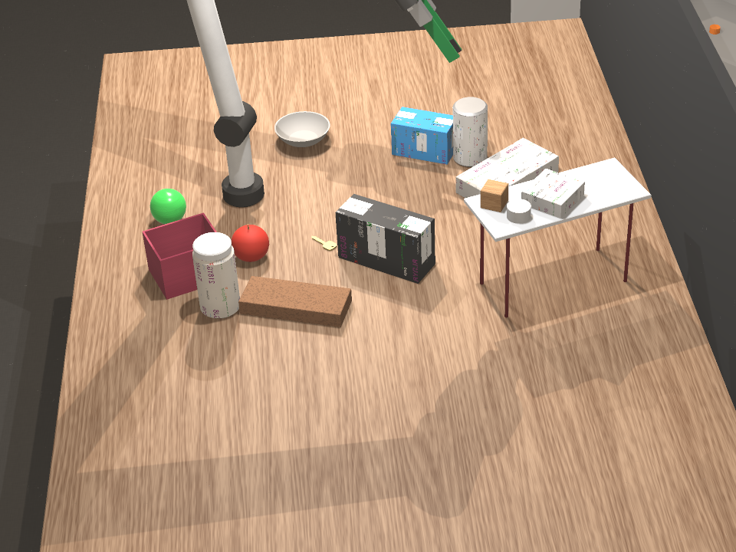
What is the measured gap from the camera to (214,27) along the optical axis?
255.9 cm

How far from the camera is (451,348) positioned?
2.427 m

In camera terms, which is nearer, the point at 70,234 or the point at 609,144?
the point at 609,144

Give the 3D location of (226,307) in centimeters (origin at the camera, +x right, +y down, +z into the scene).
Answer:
(-24.0, 5.3, 249.3)

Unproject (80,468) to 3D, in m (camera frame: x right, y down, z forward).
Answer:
(-0.439, 0.294, 2.248)

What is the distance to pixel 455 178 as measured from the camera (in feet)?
9.025

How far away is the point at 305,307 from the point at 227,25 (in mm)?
2278

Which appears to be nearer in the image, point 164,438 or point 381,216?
point 164,438

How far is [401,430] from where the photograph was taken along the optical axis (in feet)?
7.486

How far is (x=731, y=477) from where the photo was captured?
2175mm

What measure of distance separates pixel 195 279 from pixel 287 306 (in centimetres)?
18.8

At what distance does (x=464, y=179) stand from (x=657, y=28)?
0.443 m

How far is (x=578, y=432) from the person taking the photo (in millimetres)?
2262

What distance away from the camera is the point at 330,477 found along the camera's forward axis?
2210 mm

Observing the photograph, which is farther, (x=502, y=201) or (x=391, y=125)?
(x=391, y=125)

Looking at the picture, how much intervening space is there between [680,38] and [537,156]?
0.438 meters

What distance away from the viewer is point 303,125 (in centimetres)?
296.1
